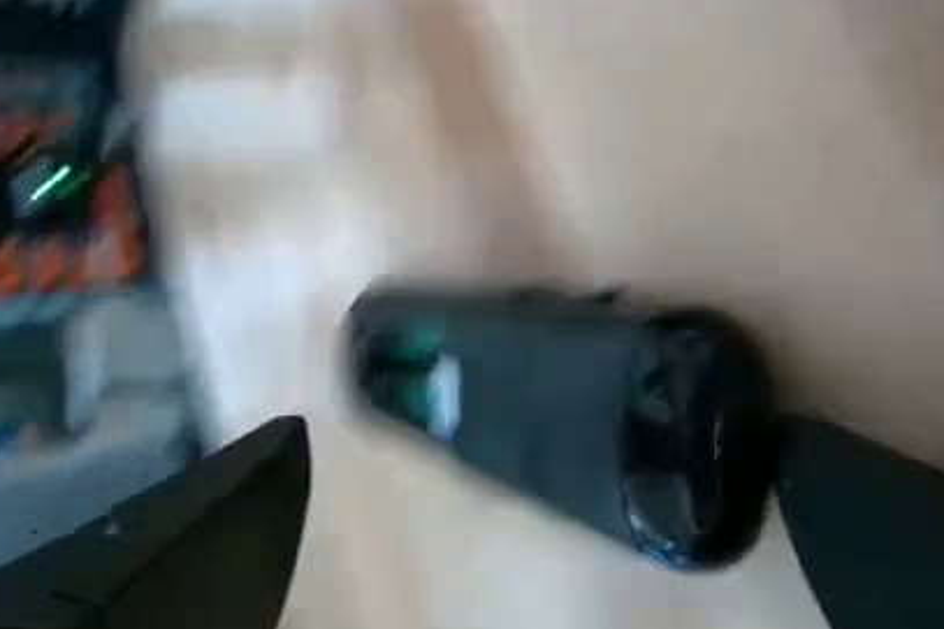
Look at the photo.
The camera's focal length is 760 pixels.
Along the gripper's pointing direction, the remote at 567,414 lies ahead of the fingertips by 2.1 centimeters.
